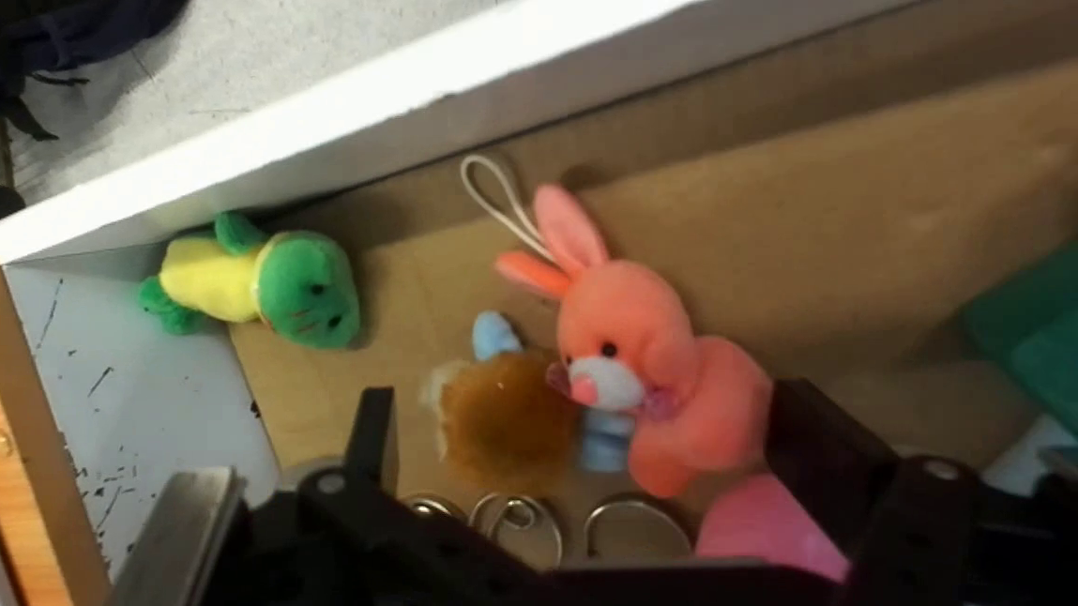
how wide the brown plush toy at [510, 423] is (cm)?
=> 4.5 cm
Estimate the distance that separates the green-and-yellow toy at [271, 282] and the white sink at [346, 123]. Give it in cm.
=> 8.5 cm
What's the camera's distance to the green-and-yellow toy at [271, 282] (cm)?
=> 21.0 cm
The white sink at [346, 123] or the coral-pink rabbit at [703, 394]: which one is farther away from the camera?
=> The coral-pink rabbit
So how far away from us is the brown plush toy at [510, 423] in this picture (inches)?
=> 8.0 in
